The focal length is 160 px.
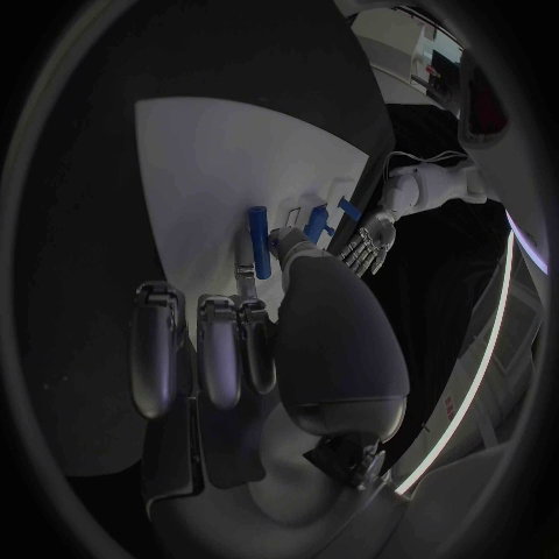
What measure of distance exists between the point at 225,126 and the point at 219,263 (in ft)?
0.272

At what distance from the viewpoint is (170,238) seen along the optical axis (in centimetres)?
7.9

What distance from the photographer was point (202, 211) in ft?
0.283

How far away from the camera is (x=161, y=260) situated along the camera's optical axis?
81 millimetres

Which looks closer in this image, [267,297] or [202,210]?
[202,210]

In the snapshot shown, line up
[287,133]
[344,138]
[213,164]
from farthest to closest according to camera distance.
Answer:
[344,138]
[287,133]
[213,164]

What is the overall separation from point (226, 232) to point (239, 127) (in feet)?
0.195

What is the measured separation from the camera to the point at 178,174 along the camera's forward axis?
0.063 meters

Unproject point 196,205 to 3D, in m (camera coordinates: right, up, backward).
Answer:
(-0.046, 0.034, -0.081)

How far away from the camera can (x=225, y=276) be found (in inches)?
5.52

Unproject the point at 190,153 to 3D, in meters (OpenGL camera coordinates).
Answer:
(-0.042, 0.050, -0.061)

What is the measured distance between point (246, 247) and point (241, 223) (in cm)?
1.6

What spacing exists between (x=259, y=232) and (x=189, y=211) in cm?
5.7

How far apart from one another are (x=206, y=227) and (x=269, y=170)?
57 mm

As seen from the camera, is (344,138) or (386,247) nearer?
(344,138)

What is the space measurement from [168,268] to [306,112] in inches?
5.41

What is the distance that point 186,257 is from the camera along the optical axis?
0.096 meters

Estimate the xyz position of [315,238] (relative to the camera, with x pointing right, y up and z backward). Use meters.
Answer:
(0.047, 0.039, -0.182)

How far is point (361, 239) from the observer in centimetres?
38.3

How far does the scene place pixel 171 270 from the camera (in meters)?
0.091

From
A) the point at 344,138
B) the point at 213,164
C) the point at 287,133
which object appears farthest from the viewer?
the point at 344,138

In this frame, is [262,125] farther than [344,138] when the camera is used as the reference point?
No

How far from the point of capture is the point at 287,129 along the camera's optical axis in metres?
0.095
